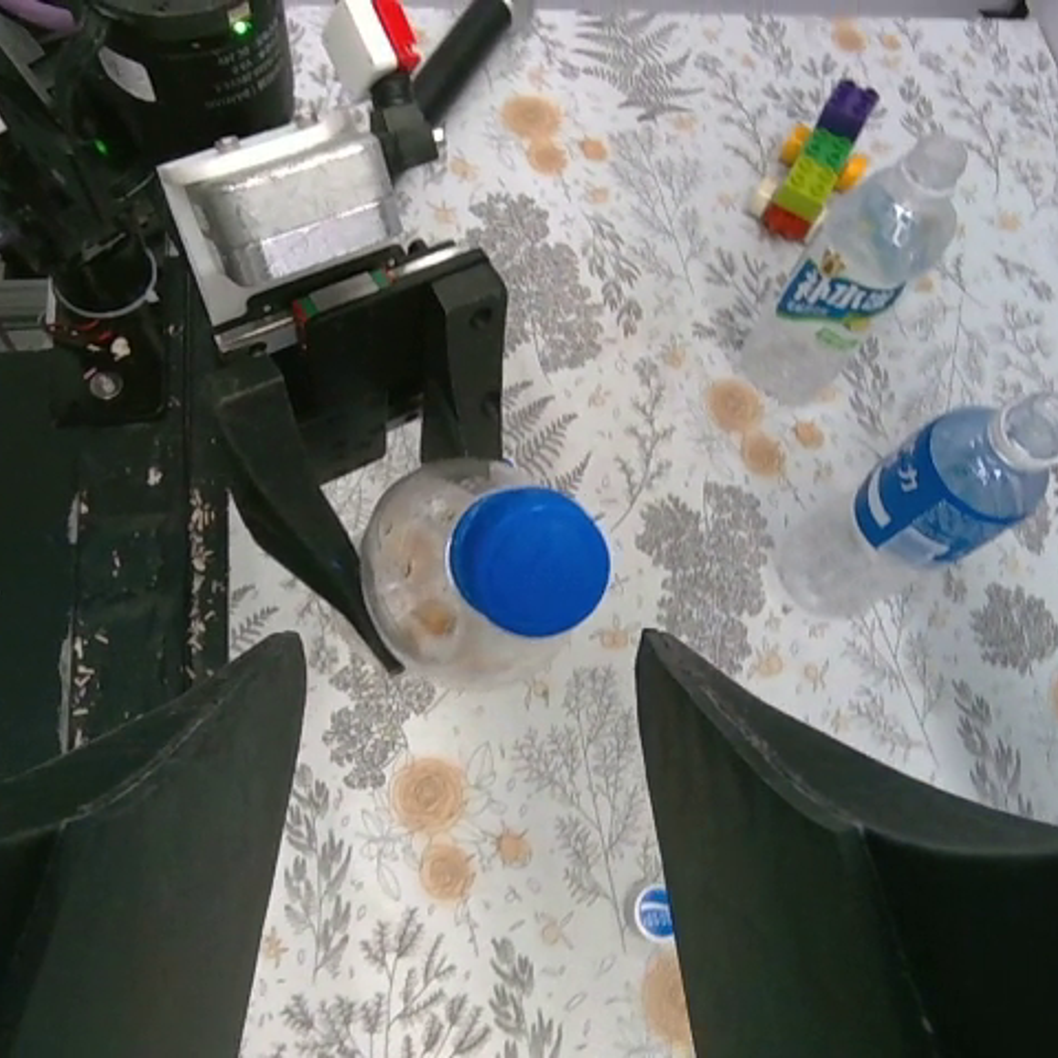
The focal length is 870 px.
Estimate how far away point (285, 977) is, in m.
0.442
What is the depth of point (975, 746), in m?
0.522
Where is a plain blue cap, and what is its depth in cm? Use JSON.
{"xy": [530, 556], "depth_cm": 17.5}
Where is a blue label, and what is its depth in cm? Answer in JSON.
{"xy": [911, 519], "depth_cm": 42.0}
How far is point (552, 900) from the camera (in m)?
0.467
